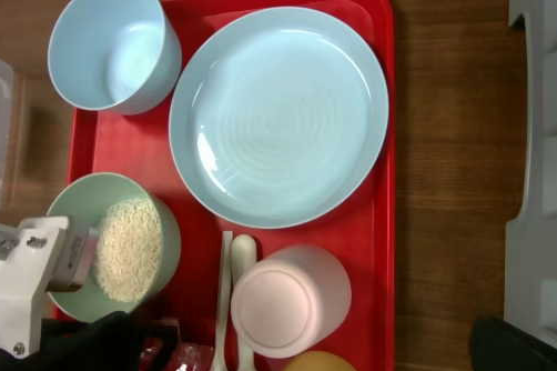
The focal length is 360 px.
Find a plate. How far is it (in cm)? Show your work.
Position in the image: (279, 114)
Endpoints: (197, 199), (359, 37)
Span in the image = √((359 − 197)² + (199 − 37)²) = 229 px
Physical span ≈ 18.7 cm
Distance = focal length × physical span / span in the image = 360 × 18.7 / 229 = 29.4 cm
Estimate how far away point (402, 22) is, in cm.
30.2
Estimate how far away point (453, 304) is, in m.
0.268
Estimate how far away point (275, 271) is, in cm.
20.9
